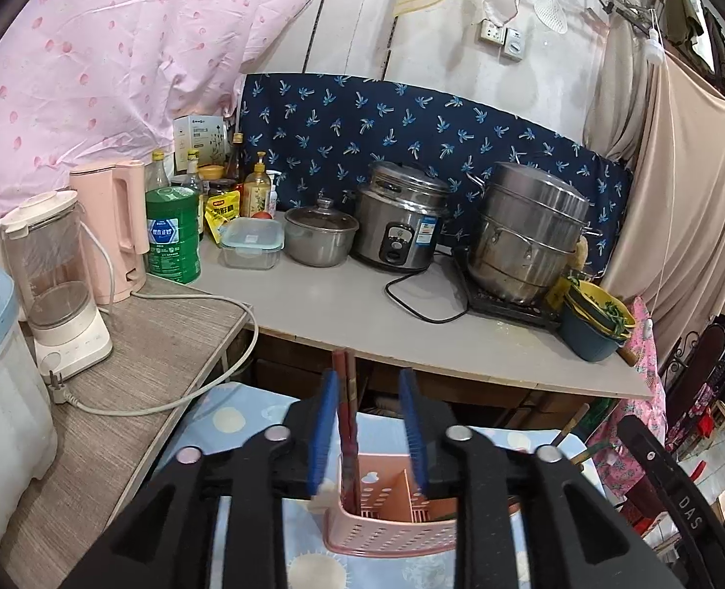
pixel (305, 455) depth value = 0.073m
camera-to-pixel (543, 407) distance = 0.696m
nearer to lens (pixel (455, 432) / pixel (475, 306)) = Pixel (455, 432)
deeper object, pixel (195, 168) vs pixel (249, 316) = Pixel (195, 168)
